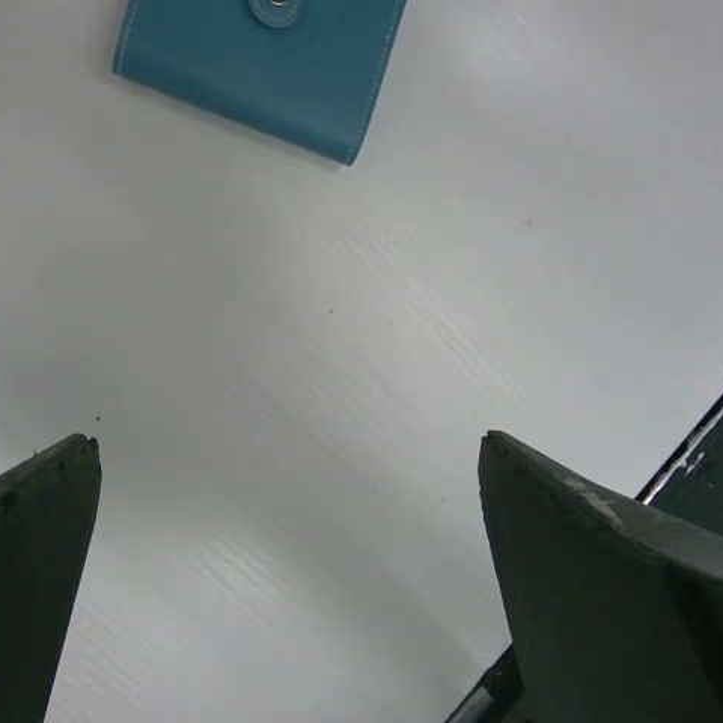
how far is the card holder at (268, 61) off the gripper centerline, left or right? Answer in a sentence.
The arm's lateral step to align the jaws with the card holder is 0.7 cm to the left.
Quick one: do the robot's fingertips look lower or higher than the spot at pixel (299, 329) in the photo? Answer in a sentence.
In the photo, the robot's fingertips appear lower than the spot at pixel (299, 329).
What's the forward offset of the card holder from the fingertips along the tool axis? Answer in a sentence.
For the fingertips to be even with the card holder, the arm must advance 17.7 cm.
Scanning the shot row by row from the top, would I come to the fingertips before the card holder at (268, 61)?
No.
